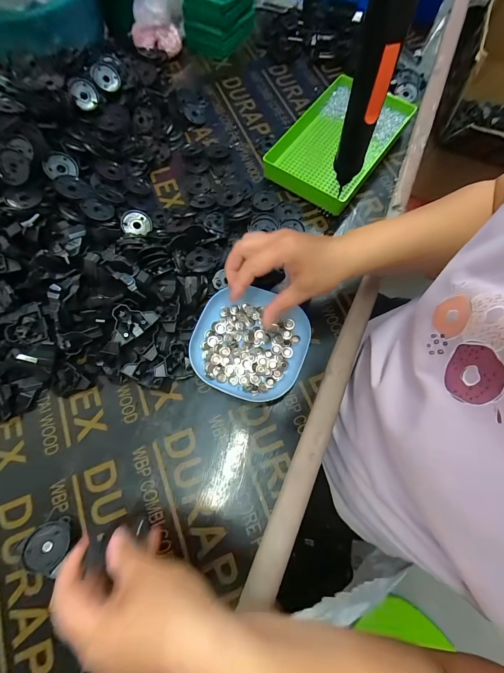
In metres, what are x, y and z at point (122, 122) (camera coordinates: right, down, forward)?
(-0.221, -0.363, 0.484)

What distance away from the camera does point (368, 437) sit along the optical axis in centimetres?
33.0

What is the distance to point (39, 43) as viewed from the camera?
487 mm

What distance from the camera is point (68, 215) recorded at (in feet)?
1.300

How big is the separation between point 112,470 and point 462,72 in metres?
1.022

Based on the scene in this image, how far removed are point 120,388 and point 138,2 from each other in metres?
0.664

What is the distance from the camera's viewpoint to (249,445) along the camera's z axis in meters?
0.345

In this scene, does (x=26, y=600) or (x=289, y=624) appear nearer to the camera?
(x=289, y=624)

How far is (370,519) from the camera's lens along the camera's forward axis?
1.133ft

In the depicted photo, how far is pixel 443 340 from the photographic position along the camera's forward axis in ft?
0.775

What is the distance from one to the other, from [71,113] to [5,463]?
51.9cm

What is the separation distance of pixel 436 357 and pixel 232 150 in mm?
474

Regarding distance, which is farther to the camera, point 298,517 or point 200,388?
point 200,388

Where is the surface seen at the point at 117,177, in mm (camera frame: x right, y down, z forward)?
(-213, -252, 450)

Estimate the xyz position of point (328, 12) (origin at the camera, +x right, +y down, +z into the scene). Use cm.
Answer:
(15.1, -64.0, 56.3)

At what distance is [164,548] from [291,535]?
5.49 inches

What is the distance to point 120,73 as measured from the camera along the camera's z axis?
0.509m

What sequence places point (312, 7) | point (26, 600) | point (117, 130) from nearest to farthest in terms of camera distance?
point (26, 600), point (117, 130), point (312, 7)

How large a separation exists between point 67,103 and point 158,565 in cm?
62.9

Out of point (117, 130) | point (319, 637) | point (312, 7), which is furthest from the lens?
point (312, 7)

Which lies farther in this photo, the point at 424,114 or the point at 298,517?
the point at 424,114

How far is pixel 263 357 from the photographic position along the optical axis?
0.374 meters

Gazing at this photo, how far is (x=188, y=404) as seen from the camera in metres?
0.362
